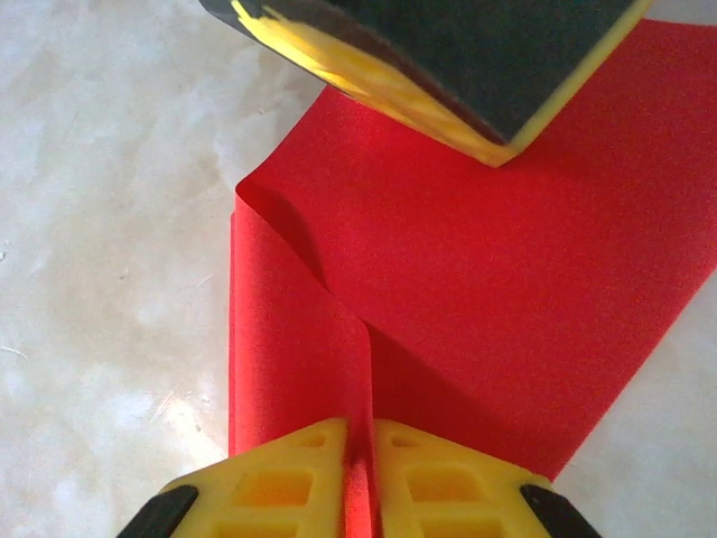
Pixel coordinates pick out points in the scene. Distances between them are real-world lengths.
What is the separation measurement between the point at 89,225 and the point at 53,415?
54 mm

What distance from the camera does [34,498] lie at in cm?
11.2

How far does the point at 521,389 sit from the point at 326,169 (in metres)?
0.07

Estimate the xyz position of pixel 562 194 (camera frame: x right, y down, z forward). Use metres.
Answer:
(0.044, -0.017, 0.095)

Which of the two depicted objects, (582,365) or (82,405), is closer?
(582,365)

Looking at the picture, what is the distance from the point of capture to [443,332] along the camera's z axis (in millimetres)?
95

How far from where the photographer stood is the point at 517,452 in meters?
0.09

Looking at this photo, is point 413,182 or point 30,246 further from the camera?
point 30,246

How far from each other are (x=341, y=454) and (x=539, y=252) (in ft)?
0.19

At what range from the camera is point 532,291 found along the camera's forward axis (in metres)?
0.09

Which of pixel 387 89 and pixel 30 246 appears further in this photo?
pixel 30 246

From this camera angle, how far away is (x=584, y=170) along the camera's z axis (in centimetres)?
9.4

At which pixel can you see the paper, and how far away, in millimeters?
[504, 280], 94 millimeters

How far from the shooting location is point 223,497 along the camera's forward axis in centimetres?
6.2

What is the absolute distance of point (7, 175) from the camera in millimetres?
143

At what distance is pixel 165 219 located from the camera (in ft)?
0.41

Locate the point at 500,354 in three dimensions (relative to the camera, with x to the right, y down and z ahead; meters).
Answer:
(0.029, 0.017, 0.091)

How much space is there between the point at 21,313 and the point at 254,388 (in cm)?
8.1
